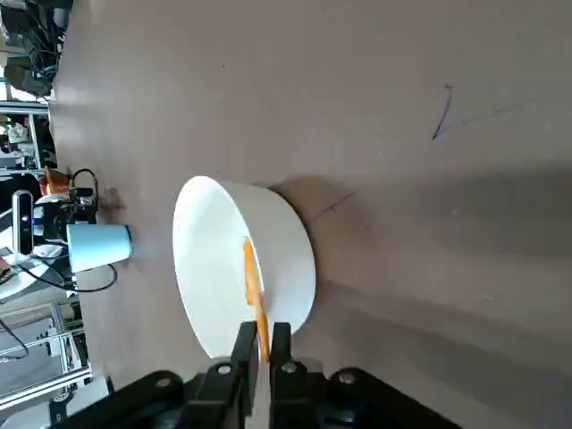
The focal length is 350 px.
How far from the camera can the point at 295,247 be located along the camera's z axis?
184 millimetres

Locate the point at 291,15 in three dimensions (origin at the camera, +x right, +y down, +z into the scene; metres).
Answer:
(0.003, -0.111, 0.190)

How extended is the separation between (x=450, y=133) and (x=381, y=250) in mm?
60

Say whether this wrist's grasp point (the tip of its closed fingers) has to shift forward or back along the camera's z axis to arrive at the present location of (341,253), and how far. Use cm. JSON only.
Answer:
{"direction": "forward", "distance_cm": 2.7}

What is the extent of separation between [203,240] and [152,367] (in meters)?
0.42

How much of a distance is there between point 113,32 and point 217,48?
0.33 meters

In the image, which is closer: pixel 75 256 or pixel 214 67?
pixel 214 67

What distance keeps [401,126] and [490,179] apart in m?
0.04

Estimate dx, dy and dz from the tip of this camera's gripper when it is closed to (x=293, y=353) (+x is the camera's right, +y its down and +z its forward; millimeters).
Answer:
(13, 37, 74)

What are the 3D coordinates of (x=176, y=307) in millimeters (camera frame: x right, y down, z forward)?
(-133, 110, 414)

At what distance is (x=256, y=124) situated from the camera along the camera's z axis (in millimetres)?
231

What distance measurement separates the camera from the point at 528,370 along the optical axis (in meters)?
0.12

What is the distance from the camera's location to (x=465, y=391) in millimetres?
137

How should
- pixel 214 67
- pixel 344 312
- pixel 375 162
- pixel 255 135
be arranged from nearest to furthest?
pixel 375 162
pixel 344 312
pixel 255 135
pixel 214 67

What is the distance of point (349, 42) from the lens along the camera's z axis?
161 millimetres

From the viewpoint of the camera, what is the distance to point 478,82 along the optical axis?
4.68 inches

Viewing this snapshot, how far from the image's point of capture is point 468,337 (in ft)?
0.44

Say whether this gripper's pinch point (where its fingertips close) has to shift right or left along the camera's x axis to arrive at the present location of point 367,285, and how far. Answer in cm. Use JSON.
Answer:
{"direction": "right", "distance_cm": 4.8}

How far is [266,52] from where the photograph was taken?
0.694ft

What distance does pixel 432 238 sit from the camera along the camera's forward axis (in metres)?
0.14

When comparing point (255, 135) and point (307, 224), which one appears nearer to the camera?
point (307, 224)

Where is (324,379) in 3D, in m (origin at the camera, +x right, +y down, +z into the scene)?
(0.012, 0.052, 0.111)

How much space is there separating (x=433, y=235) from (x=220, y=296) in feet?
0.53

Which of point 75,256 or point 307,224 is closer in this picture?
point 307,224

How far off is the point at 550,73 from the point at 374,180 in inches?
2.88

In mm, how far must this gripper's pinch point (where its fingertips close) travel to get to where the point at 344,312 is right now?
50

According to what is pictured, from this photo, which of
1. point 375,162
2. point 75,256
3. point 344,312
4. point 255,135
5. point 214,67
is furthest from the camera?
point 75,256
